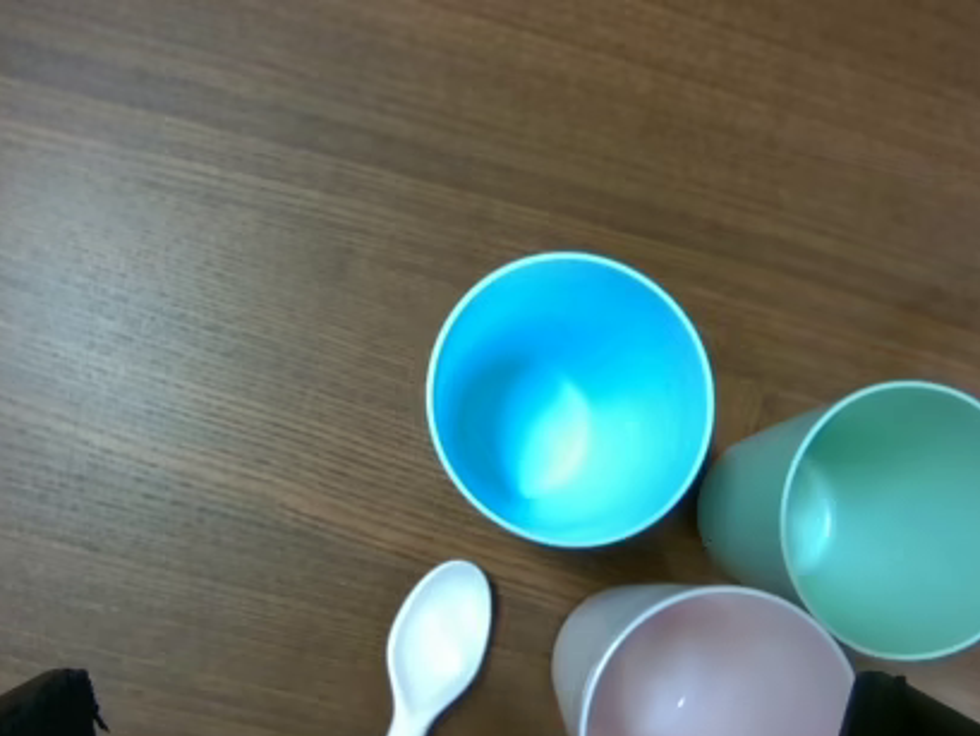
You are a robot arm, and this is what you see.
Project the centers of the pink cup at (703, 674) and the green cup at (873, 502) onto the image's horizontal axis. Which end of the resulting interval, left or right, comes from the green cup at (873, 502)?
Right.

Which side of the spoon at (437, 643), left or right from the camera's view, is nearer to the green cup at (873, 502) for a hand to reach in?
Right.

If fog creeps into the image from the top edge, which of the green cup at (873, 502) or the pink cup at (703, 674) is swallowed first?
The green cup.

